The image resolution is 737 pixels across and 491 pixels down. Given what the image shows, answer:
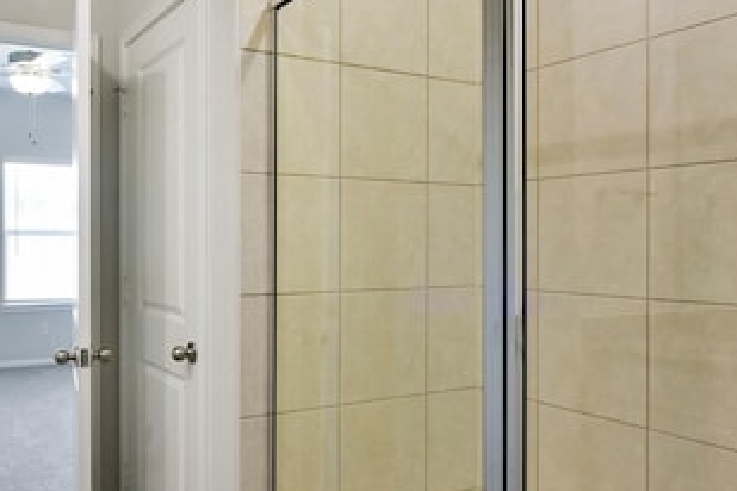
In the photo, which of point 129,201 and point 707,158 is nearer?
point 707,158

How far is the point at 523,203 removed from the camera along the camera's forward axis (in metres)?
1.37

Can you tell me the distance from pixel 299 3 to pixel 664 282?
1.16 metres

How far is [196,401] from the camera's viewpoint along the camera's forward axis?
6.84ft

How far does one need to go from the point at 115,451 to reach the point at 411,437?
4.72 feet

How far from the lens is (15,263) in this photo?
629cm

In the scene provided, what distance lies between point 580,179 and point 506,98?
0.48m

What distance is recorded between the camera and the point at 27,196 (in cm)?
630

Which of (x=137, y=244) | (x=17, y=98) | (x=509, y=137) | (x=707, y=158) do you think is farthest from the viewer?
(x=17, y=98)

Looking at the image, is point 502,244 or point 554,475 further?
point 554,475

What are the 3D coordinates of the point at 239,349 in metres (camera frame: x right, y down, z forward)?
(-0.36, 0.29, 1.88)

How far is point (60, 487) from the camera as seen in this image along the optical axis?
3.32m

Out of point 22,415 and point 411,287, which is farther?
point 22,415

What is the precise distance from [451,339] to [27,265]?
19.3ft

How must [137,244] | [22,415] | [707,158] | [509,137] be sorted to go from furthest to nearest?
[22,415] > [137,244] > [707,158] > [509,137]

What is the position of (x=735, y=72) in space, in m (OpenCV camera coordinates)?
(0.76, -0.37, 1.64)

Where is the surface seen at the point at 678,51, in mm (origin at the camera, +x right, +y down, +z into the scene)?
(690, -450, 1749)

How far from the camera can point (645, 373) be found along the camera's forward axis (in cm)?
185

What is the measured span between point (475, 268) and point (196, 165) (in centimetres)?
97

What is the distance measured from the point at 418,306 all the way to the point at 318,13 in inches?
32.8

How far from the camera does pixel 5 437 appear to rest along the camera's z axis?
13.6 ft

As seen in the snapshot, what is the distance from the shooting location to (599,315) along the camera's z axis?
183 cm

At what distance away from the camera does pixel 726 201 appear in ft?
5.42
